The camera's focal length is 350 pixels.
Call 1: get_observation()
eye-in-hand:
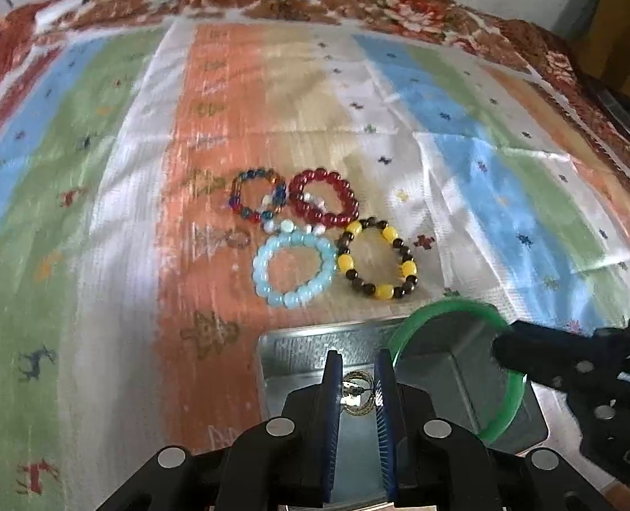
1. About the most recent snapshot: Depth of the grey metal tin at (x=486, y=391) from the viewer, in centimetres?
I'd say 19.0 cm.
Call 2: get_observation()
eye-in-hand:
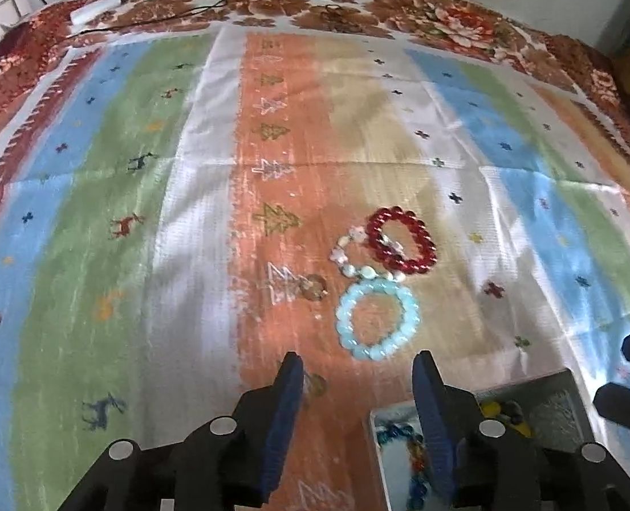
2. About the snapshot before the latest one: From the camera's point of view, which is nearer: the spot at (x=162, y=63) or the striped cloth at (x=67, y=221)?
That would be the striped cloth at (x=67, y=221).
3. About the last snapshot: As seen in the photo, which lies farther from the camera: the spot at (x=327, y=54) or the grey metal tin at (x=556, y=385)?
The spot at (x=327, y=54), it's more distant.
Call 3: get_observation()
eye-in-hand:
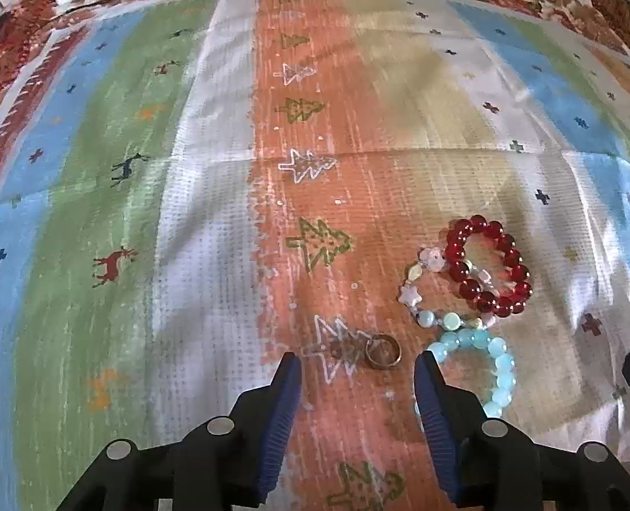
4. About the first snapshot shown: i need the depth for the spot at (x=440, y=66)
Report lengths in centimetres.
62.9 cm.
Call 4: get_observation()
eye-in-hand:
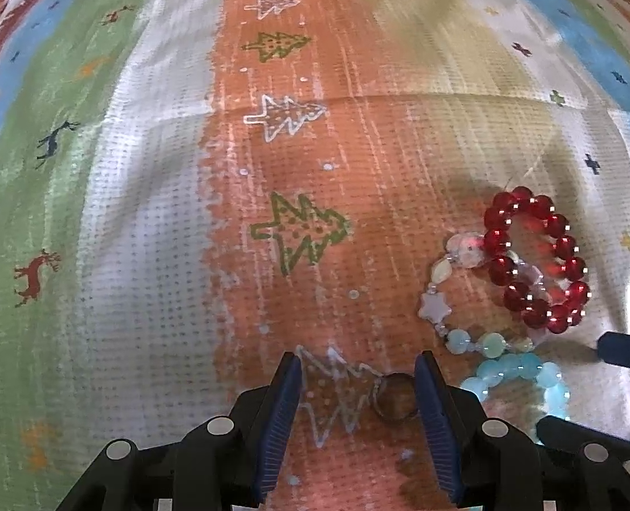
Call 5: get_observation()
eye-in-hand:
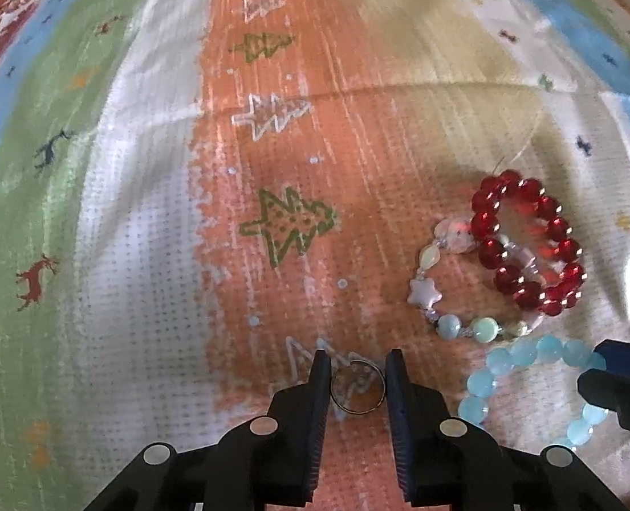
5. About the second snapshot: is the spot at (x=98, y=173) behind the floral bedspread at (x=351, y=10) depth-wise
Nope.
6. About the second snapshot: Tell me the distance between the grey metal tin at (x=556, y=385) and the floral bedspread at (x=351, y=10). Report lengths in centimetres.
Somewhere around 86.0 cm.
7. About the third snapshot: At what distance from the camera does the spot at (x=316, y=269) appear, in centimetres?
21.1 cm from the camera.
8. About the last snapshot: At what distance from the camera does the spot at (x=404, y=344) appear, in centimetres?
Its depth is about 13.1 cm.
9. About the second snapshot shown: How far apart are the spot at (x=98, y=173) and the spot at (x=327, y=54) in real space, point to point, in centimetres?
Best guess: 41.8 cm.
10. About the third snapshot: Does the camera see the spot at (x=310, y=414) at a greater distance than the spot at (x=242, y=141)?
Nope.
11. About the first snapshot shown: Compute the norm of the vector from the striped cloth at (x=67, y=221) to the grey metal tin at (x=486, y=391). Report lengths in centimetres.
roughly 36.0 cm
